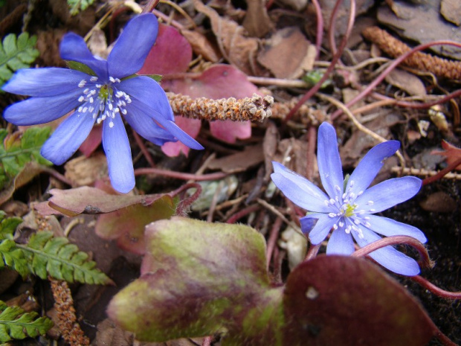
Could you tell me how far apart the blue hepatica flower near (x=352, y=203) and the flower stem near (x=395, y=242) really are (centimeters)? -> ~1.7 cm
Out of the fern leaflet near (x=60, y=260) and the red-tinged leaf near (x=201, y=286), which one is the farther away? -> the fern leaflet
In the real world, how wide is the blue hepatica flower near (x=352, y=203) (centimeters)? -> ~3.5 cm
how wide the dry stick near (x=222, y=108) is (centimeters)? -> ~0.4 cm
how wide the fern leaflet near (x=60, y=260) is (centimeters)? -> ~0.8 cm
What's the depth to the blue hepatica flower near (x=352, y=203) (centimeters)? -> ~11.6 cm
